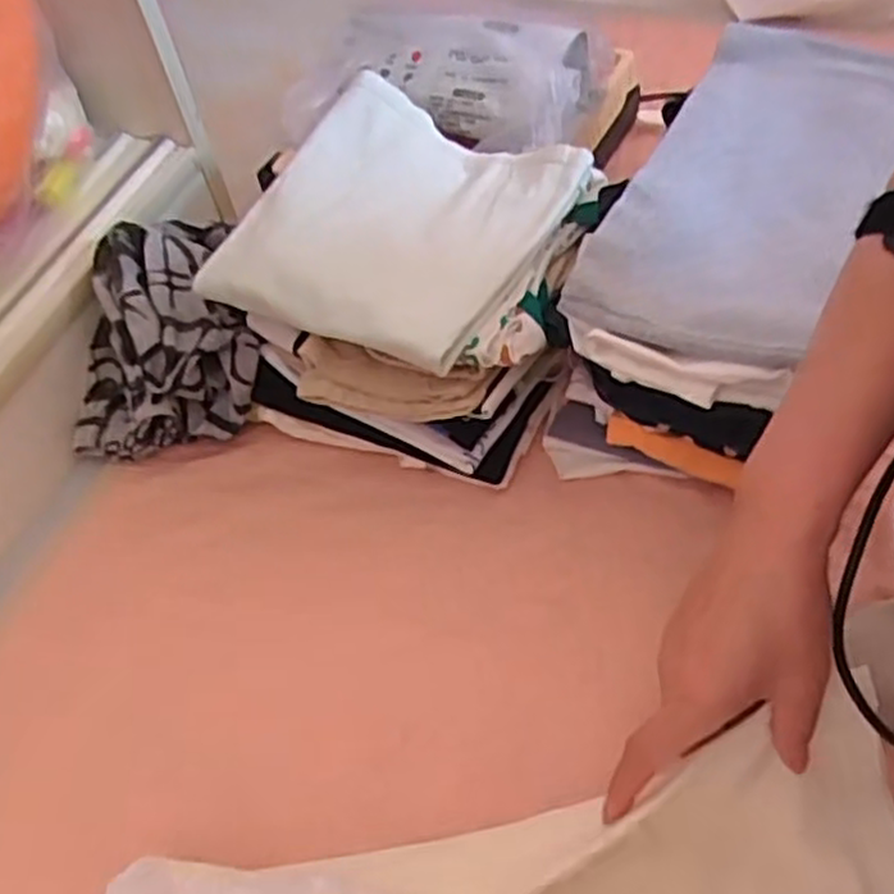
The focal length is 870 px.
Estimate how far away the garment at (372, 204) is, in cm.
56.0
